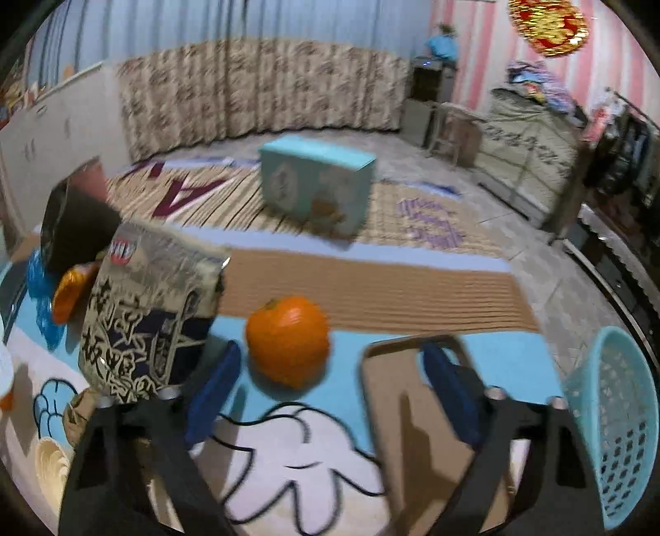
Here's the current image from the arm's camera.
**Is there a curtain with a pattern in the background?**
Yes, a patterned curtain hangs along the back of the room.

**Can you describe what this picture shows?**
A fisheye view from a two-fingered gripper shows an orange, a teal box, a printed packet and other items on a colourful patterned surface, with curtains and hanging clothes in the room behind.

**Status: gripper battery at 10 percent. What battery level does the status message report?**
10 percent

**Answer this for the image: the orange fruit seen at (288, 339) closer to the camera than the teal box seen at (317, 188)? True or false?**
true

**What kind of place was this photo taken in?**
An indoor room in a home

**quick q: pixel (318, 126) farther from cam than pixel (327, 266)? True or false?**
true

